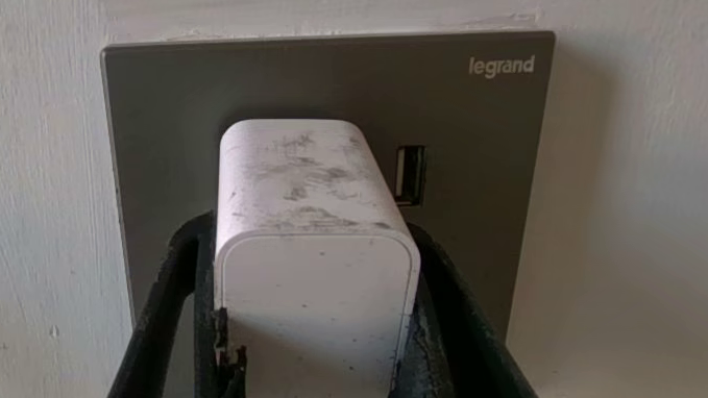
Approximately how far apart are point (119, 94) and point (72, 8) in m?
0.020

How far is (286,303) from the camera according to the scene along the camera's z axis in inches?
4.04

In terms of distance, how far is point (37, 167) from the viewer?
0.143m

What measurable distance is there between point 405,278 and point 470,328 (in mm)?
12

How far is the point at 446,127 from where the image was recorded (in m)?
0.149

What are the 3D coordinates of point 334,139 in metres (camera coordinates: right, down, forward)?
(-0.004, -0.011, 0.132)

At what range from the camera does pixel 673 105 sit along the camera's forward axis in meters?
0.164

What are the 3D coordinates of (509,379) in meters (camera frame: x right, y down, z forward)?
(0.020, 0.024, 0.092)

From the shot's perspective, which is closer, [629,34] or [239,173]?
[239,173]

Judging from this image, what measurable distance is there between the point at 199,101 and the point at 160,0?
0.072 feet

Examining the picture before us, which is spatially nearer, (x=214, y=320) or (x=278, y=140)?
(x=214, y=320)

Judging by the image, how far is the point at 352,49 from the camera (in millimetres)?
141

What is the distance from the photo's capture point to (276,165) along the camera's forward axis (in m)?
0.120

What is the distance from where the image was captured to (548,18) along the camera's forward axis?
0.153 meters

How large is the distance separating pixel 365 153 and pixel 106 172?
59 millimetres

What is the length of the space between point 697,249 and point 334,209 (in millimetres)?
111

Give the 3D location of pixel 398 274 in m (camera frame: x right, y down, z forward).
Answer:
(0.006, 0.011, 0.103)

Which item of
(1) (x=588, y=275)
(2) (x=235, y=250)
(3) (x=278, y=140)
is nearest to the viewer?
(2) (x=235, y=250)

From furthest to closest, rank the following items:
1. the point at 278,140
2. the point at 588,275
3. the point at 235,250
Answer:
the point at 588,275 → the point at 278,140 → the point at 235,250

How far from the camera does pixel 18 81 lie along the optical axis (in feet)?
0.450

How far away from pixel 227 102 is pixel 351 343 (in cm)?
5.9

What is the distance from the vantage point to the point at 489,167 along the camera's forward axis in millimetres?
154

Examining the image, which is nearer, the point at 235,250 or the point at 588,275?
the point at 235,250
